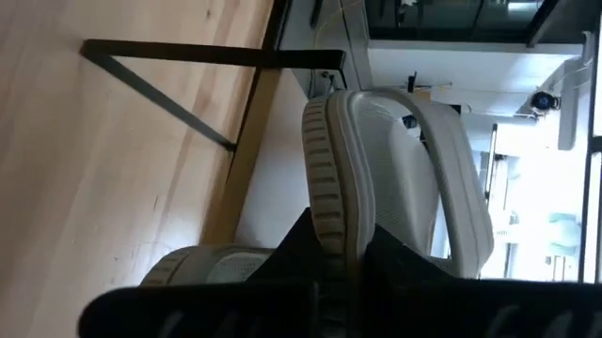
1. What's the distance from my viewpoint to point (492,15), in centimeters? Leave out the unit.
324.9
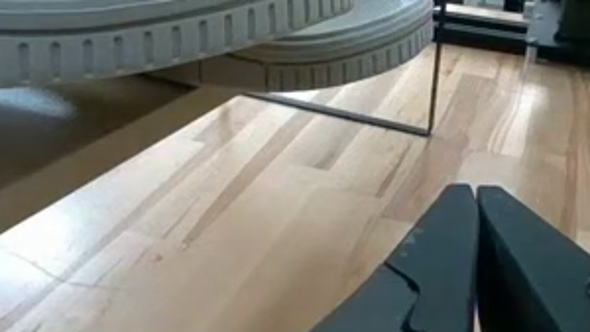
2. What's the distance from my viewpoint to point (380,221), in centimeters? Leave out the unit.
42.4
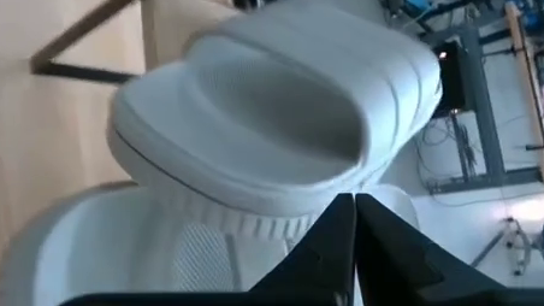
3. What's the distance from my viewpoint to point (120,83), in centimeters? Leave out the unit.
34.2
